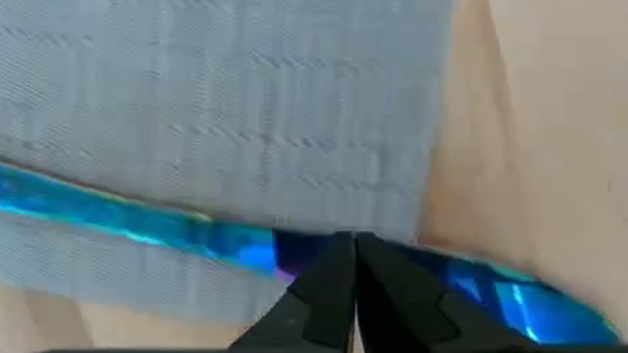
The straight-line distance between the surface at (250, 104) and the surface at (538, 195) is 0.08 meters.
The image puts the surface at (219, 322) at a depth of 0.13 meters.
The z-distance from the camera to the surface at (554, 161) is 0.12 meters.
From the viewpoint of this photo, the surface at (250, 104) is 0.12 meters away.
